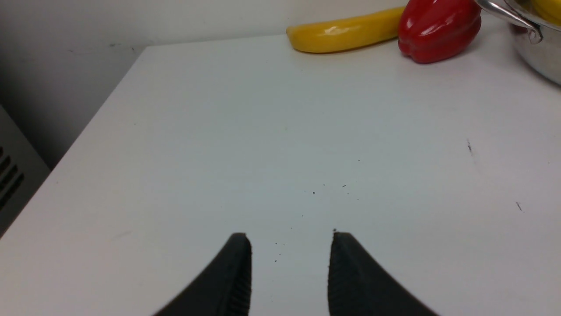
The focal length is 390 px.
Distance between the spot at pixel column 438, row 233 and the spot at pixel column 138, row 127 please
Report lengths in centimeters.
approx. 31.9 cm
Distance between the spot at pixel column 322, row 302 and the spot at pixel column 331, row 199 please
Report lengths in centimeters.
approx. 9.0 cm
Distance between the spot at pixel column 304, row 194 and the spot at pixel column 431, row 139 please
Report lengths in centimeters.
approx. 13.0 cm
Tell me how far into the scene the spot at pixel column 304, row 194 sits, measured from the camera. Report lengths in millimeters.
approx. 328 mm
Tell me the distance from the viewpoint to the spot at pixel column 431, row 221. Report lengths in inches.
approx. 11.5 in
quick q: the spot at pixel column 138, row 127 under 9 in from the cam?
no
